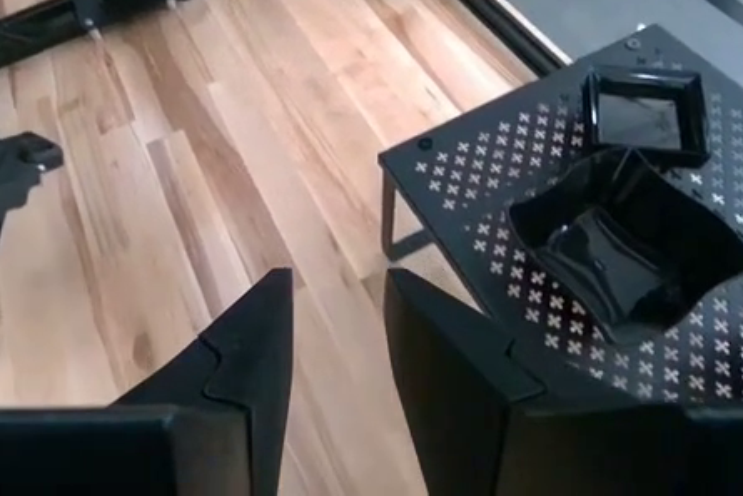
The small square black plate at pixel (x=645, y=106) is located 31 centimetres from the end effector's fingertips.
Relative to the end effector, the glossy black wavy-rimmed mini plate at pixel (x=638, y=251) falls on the right.
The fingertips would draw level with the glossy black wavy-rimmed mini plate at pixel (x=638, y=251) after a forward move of 17 centimetres.
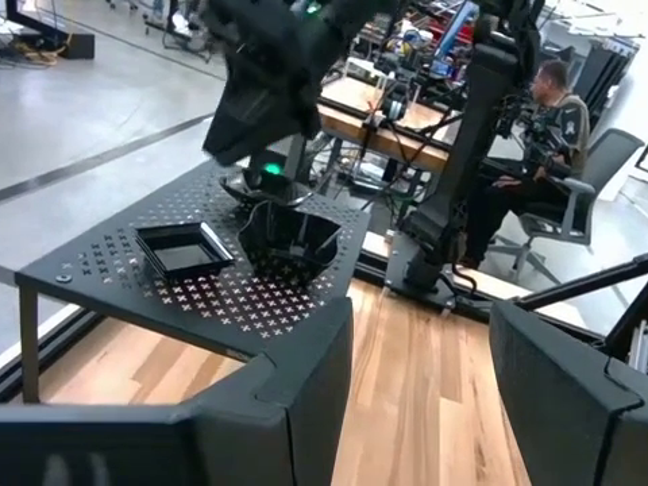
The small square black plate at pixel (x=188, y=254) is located 33 centimetres from the end effector's fingertips.
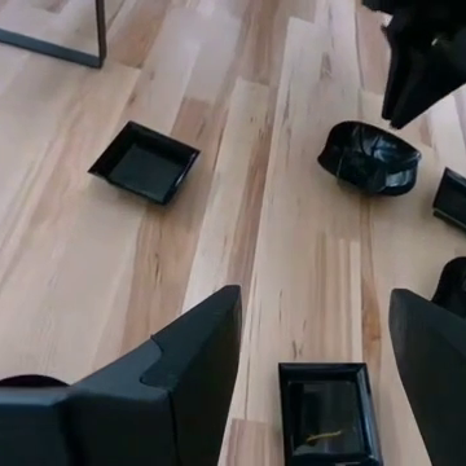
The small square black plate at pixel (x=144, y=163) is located 26 centimetres from the end effector's fingertips.
